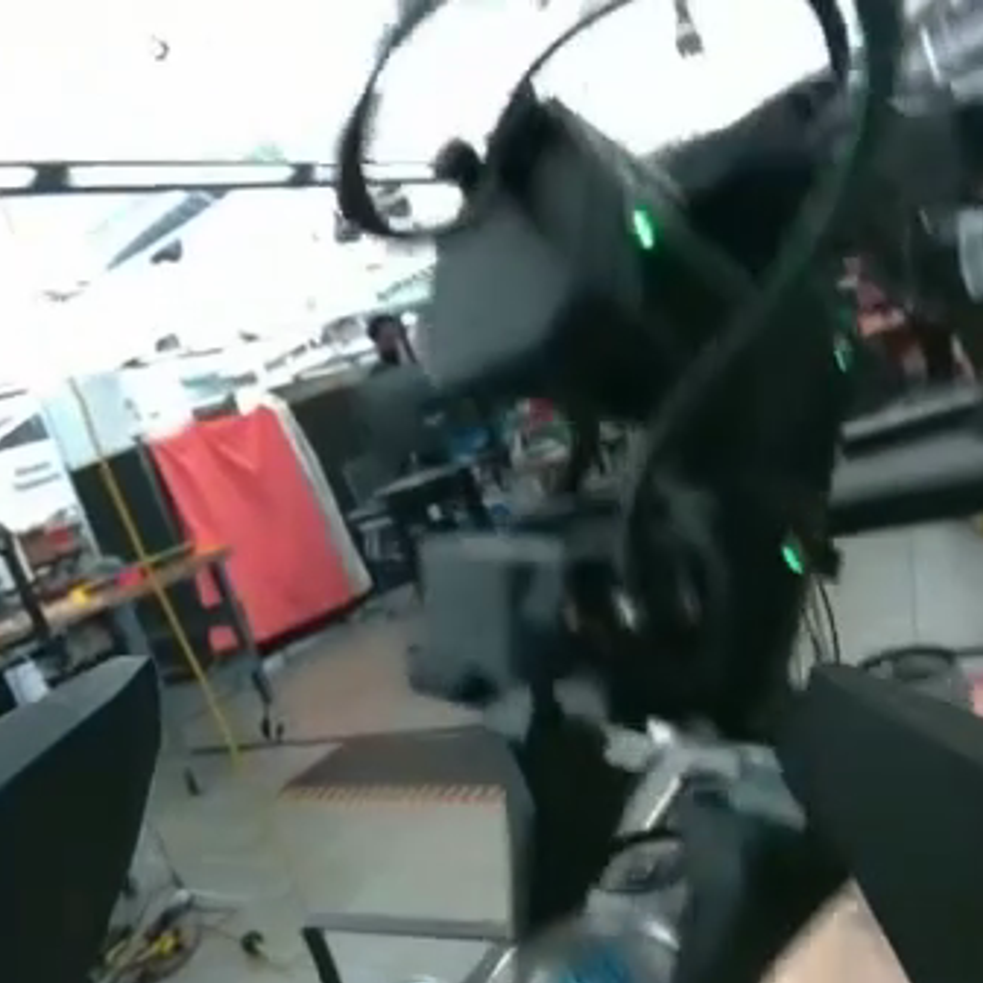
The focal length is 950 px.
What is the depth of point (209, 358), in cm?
555.3
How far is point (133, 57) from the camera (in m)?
3.917
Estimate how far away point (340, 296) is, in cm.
582.0
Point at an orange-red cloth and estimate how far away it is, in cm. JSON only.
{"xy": [235, 481], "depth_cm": 556.4}
